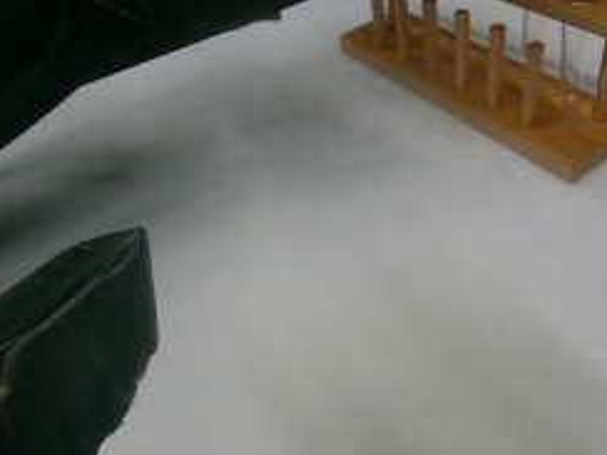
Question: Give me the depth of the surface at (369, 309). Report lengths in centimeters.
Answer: about 27.7 centimeters

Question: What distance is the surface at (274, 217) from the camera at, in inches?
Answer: about 13.3 inches

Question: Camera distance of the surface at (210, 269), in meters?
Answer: about 0.319 meters

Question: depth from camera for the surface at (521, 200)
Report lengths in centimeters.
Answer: about 30.8 centimeters

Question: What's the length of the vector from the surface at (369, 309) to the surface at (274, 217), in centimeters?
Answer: about 9.4 centimeters

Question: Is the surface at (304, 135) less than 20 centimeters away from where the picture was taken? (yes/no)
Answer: no

